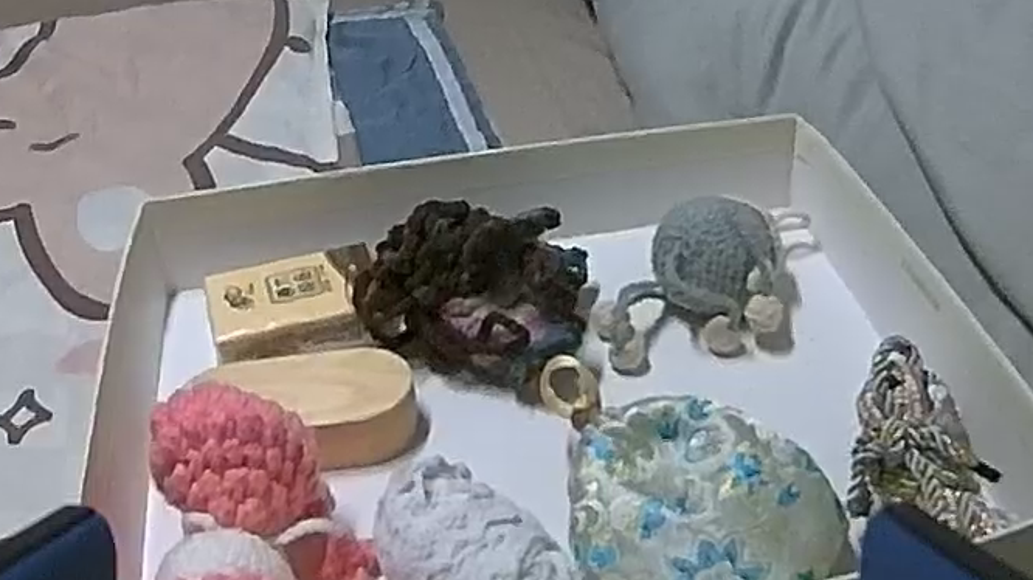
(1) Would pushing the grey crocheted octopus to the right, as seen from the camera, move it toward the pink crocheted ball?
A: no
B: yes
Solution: A
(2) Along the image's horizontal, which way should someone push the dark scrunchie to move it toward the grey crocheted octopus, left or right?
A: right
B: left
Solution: A
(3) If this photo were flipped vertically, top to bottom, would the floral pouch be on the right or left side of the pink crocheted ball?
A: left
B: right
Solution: B
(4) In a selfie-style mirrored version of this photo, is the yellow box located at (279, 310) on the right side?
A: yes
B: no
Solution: A
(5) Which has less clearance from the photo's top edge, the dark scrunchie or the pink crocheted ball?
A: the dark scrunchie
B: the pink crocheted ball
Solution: A
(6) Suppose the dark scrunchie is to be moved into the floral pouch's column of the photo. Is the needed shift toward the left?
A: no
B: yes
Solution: A
